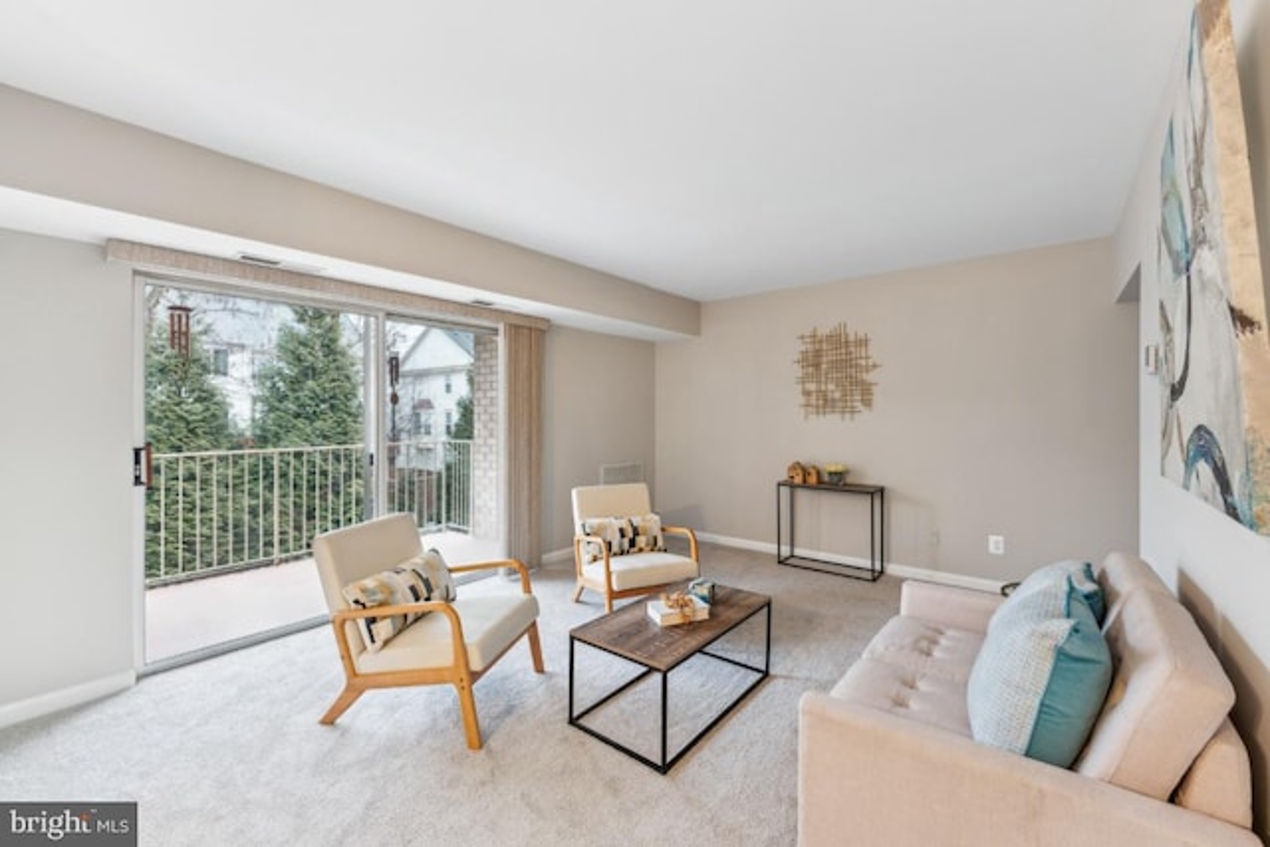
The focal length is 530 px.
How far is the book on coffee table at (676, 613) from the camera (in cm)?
235.9
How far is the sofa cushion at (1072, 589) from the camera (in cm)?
173.5
